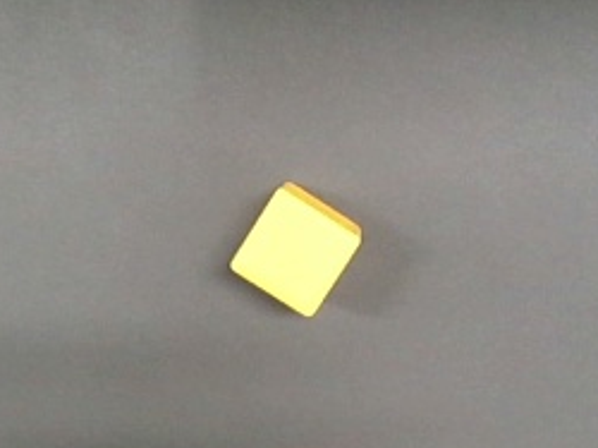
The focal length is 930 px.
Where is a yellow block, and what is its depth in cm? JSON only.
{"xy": [293, 257], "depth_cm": 47.1}
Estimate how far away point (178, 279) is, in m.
0.53
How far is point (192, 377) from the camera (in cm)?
54.0
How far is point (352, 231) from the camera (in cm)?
47.6
